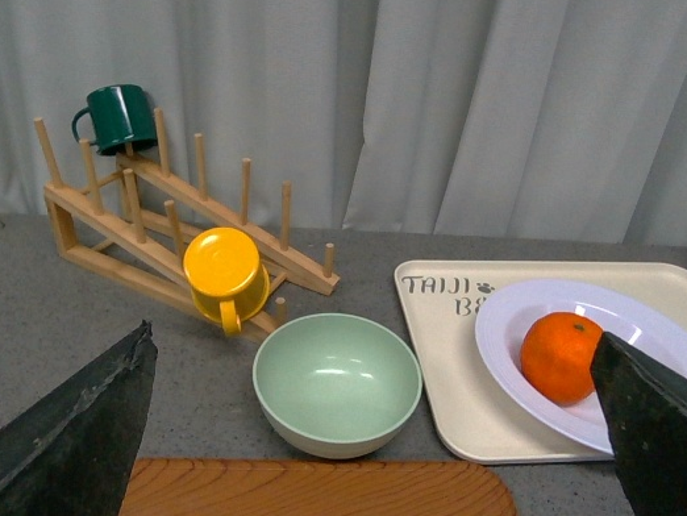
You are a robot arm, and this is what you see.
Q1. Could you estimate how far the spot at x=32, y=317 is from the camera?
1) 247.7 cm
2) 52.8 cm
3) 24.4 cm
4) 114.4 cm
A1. 2) 52.8 cm

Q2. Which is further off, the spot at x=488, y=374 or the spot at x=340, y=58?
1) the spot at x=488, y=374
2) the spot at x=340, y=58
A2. 2) the spot at x=340, y=58

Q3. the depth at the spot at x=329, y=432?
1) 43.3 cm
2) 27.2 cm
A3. 1) 43.3 cm

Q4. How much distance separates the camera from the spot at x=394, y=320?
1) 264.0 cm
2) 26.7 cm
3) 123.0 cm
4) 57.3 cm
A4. 4) 57.3 cm

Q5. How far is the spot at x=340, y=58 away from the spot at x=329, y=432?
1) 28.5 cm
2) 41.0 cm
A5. 2) 41.0 cm

